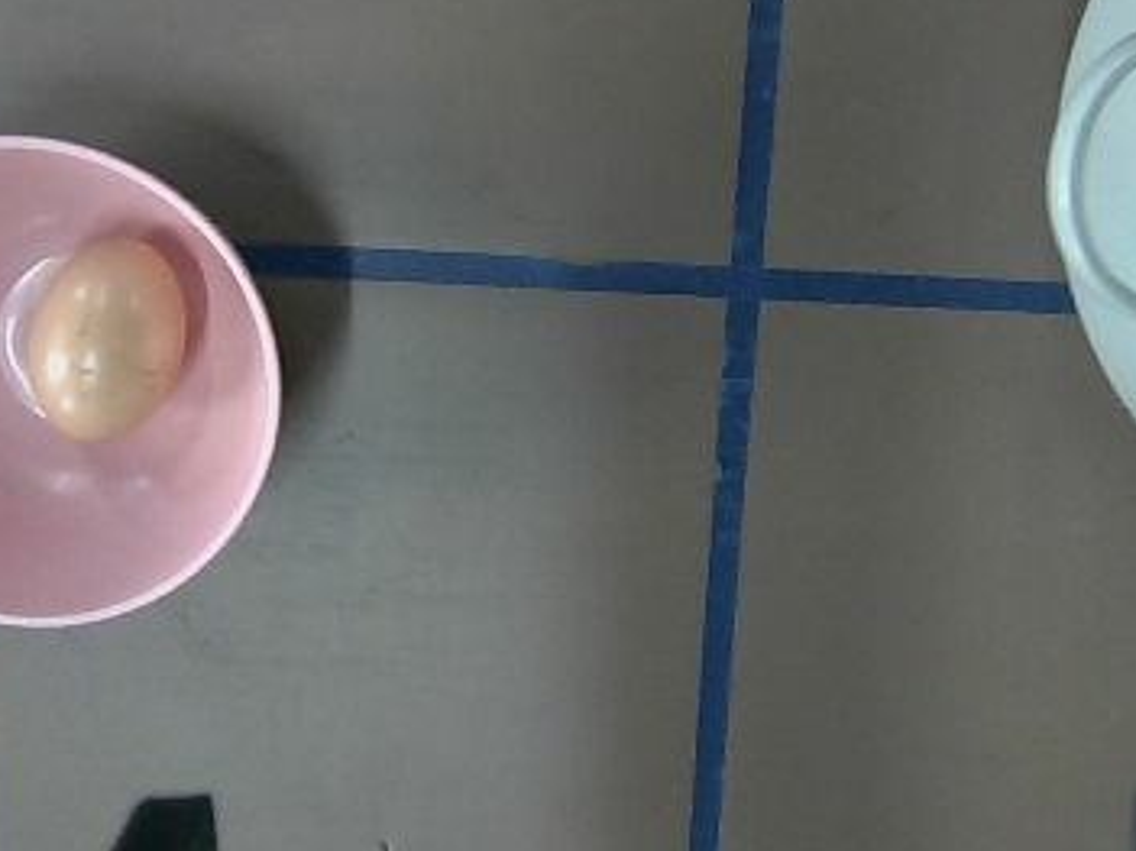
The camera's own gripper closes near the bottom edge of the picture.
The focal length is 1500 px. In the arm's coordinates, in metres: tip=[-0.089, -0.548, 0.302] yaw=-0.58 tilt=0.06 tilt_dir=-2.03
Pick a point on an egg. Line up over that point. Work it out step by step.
Egg: pixel (111, 312)
Going straight down, the gripper lands at: (582, 317)
Offset right in the image ≈ -0.134 m
Offset up in the image ≈ 0.009 m
Image right, in the arm's axes = (cos(yaw), sin(yaw)) = (cos(-0.58), sin(-0.58)) = (0.836, -0.548)
Image up, in the arm's axes = (-sin(yaw), cos(yaw)) = (0.548, 0.836)
Move = offset right · image right + offset up · image up = -0.134 · (0.836, -0.548) + 0.009 · (0.548, 0.836) = (-0.107, 0.081) m
New position = tip + move = (-0.089, -0.548) + (-0.107, 0.081) = (-0.196, -0.467) m
Length of the move = √((-0.107)² + 0.081²) = 0.134 m
Lined up to begin with (within 0.02 m)? 0.134 ≥ 0.02, so no
